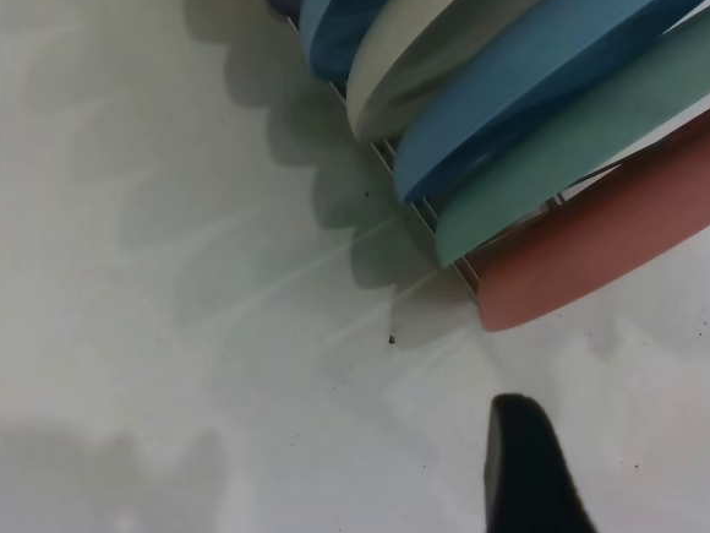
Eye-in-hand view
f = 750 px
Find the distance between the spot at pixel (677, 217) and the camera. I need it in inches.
11in

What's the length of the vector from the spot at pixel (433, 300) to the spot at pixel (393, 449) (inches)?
3in

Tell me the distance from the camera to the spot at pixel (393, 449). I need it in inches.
15in

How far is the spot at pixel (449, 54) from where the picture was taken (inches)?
14in

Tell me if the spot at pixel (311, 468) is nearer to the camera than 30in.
Yes

